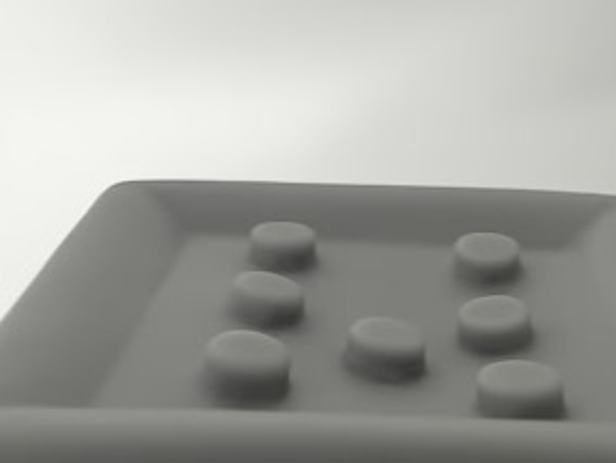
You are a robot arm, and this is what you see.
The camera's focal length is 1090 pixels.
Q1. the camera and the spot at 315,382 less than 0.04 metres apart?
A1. no

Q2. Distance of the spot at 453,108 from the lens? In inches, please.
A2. roughly 9.9 inches

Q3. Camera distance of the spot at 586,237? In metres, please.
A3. roughly 0.102 metres

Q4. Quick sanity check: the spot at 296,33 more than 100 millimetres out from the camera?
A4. yes

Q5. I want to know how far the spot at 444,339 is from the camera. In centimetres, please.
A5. roughly 8.5 centimetres

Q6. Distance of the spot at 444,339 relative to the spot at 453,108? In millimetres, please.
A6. roughly 171 millimetres

